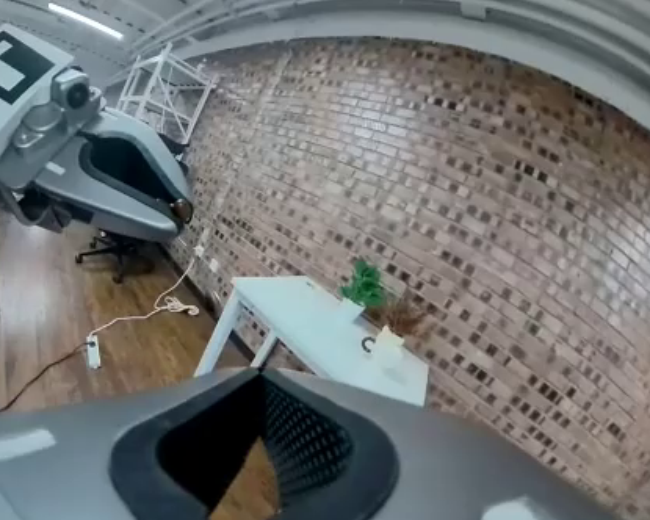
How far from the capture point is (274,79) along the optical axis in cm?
156.5

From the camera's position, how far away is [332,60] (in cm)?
136.7

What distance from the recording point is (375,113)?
4.126ft

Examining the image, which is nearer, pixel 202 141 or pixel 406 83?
pixel 406 83

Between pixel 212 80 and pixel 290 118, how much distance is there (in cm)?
123.5

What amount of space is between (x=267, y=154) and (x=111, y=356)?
5.299 ft

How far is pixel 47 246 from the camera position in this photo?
104.7 cm

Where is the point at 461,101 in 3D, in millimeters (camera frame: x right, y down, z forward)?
(747, -796, 1070)

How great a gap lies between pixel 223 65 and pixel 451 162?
2339mm

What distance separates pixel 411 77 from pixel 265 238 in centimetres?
132.8

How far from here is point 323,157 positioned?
1.383 m

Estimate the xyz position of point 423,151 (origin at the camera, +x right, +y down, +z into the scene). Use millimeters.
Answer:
(520, -540, 1156)

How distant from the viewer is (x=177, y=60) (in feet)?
4.835

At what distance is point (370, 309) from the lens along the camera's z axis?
48.70 inches

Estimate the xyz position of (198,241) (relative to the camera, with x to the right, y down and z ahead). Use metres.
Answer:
(-1.071, -0.155, 1.816)

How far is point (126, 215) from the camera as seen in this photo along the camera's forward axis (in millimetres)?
112

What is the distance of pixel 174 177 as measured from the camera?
14.4 cm

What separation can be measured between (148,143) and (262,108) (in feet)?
6.069

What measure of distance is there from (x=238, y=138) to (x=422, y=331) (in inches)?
71.93

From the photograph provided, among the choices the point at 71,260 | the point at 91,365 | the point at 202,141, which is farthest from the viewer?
the point at 202,141

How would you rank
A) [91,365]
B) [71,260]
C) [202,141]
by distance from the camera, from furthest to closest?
[202,141], [71,260], [91,365]

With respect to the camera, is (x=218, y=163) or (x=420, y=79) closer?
(x=420, y=79)

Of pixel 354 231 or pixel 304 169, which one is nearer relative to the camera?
pixel 354 231
